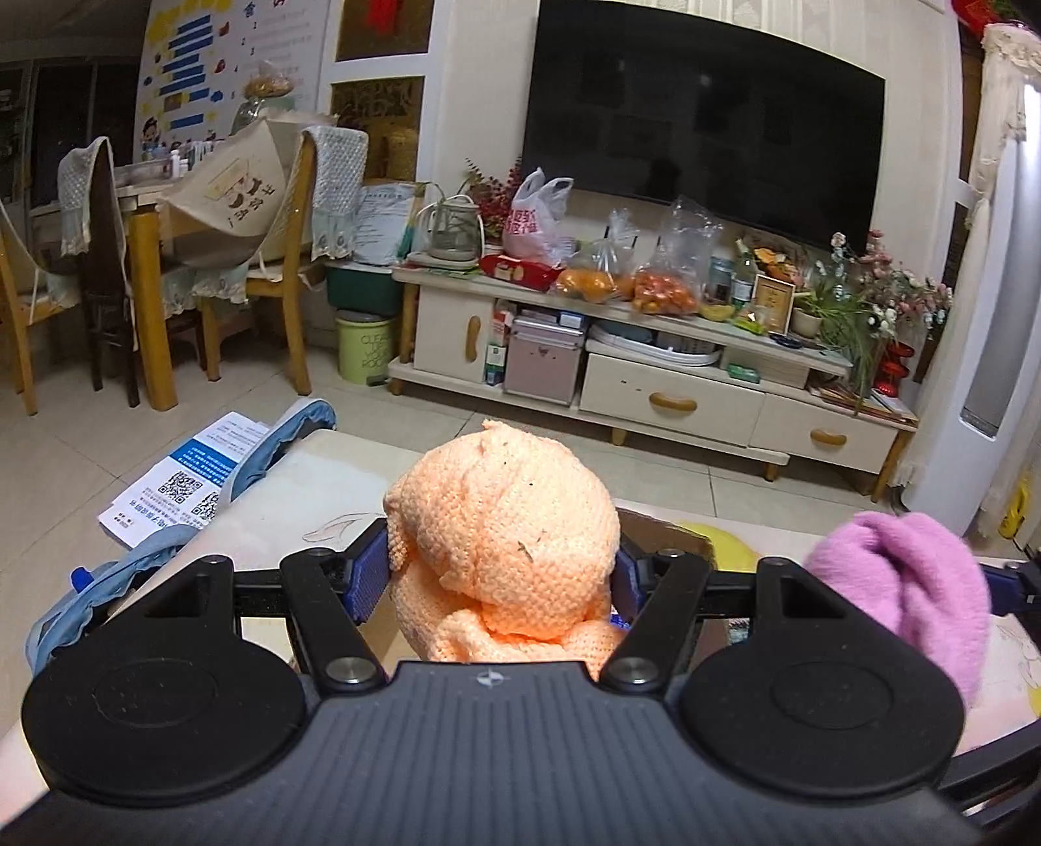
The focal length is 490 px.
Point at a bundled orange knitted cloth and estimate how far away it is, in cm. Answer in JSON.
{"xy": [504, 533], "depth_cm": 11.0}
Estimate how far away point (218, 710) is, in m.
0.048
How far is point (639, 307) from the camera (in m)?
1.089
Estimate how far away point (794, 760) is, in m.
0.041
